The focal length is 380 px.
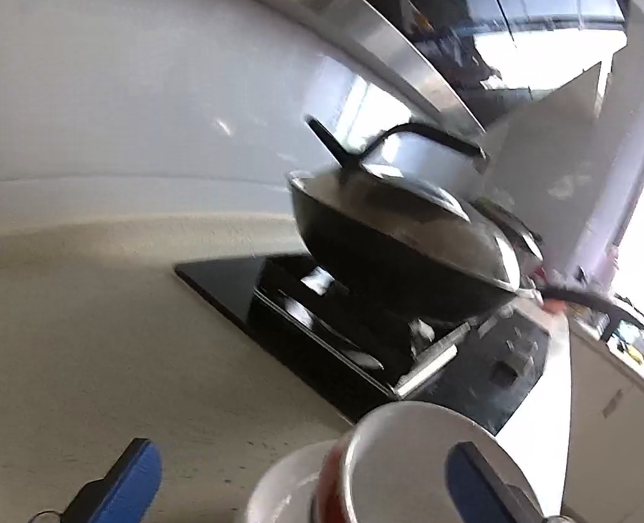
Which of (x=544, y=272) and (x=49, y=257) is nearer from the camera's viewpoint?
(x=49, y=257)

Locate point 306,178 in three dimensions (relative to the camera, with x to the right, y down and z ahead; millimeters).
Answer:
(-15, -84, 383)

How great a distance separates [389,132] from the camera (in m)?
0.381

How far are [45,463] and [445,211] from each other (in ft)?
1.180

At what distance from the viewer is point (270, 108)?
1.791ft

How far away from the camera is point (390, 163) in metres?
0.885

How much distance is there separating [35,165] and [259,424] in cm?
35.1

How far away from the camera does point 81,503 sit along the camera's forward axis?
0.199ft

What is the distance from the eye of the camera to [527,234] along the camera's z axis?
1280 millimetres

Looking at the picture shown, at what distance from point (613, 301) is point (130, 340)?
521mm

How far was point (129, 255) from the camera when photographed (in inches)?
16.78

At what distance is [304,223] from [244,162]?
0.851ft

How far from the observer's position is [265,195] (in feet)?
2.061

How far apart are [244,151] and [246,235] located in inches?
5.37

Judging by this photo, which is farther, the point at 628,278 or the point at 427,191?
the point at 628,278

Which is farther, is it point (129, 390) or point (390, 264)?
point (390, 264)

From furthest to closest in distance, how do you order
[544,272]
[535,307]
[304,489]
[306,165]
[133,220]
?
[544,272] → [535,307] → [306,165] → [133,220] → [304,489]

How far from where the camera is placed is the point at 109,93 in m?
0.352

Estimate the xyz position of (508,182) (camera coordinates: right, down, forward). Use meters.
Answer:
(0.813, -0.374, 1.530)

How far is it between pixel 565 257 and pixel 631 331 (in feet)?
1.979

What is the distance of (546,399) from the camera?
48.1 cm

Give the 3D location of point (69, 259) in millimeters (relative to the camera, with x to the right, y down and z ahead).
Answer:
(-284, -15, 370)

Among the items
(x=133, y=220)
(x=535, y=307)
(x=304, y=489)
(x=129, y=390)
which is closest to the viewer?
(x=304, y=489)
